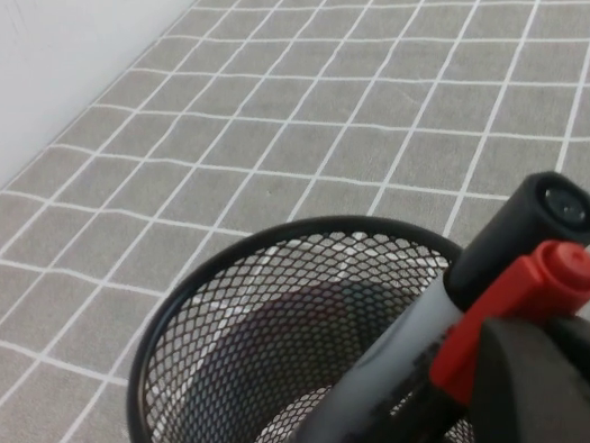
Query: Give me the depth of point (x=509, y=114).
Result: about 366 mm
Query: What's the camera's distance to point (x=363, y=427)?
Result: about 144 mm
Query: Which is nearer to us in this shot, point (x=380, y=137) or point (x=151, y=292)?
Result: point (x=151, y=292)
Query: 700 mm — is point (x=108, y=279) closer than that to the camera?
Result: yep
Query: Say the depth of point (x=546, y=91).
Result: about 373 mm
Query: Depth of point (x=246, y=229) from the viewer?
Result: about 345 mm
